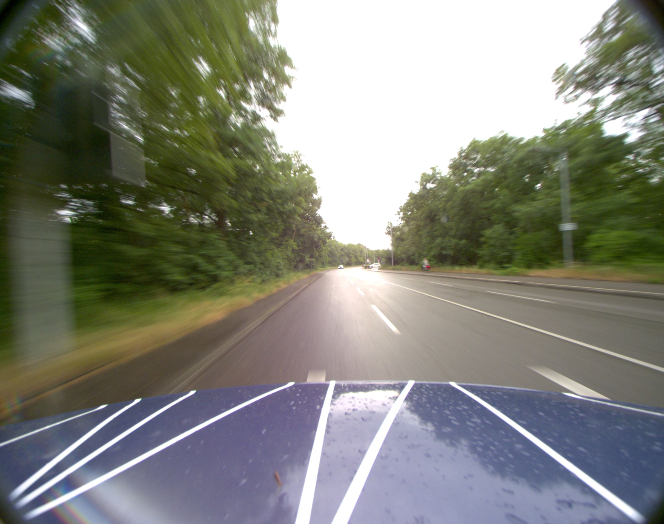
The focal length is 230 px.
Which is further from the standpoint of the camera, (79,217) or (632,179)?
(632,179)

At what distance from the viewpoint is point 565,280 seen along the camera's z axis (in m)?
13.2

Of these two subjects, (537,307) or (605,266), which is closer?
(537,307)

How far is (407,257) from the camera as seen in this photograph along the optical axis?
40.8 metres

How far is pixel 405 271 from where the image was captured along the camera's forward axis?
125ft

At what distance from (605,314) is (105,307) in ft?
46.1

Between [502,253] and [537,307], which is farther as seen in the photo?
[502,253]

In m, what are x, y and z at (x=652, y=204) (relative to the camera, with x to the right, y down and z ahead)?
(20.32, -3.83, 14.84)

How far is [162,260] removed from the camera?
809 centimetres

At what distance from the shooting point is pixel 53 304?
15.9 ft

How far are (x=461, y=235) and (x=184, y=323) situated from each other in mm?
27813

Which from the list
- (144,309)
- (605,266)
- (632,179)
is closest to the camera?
(144,309)

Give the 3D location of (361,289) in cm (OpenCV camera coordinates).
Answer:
(172, 154, 1440)

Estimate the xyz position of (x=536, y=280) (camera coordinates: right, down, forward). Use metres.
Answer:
(12.46, 0.99, 14.29)

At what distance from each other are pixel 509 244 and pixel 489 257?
5.01 metres

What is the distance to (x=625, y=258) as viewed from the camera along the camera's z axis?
1229cm

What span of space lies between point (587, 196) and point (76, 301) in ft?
90.1

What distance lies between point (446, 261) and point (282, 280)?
78.2 ft

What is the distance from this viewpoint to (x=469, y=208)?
79.6ft

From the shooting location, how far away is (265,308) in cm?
828

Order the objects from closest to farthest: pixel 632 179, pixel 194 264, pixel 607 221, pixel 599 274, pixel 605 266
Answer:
pixel 194 264 → pixel 599 274 → pixel 605 266 → pixel 607 221 → pixel 632 179

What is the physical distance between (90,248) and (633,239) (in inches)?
947

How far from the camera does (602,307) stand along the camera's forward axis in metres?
7.30
